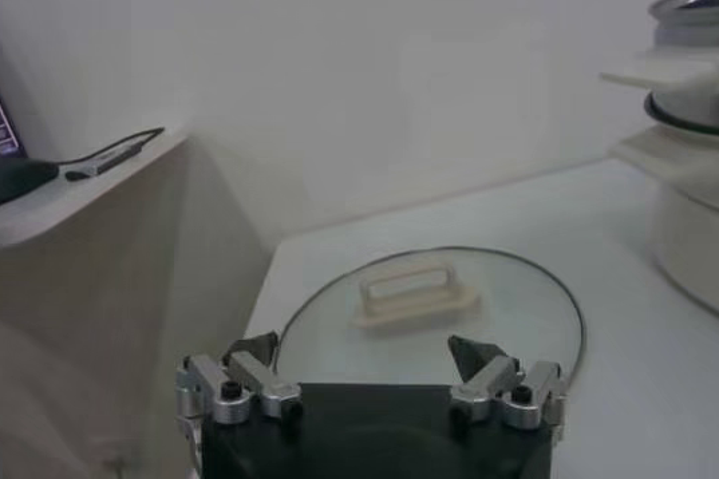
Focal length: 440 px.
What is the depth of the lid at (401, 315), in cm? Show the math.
Actual span ≈ 28.4 cm
Endpoints: (293, 315), (581, 315)
Span in the image = 581 - 293 = 288 px
Depth = focal length · actual span / span in the image = 440 · 28.4 / 288 = 43.4 cm
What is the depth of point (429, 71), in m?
0.589
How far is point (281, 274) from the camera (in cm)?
58.9
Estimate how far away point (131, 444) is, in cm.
89.0
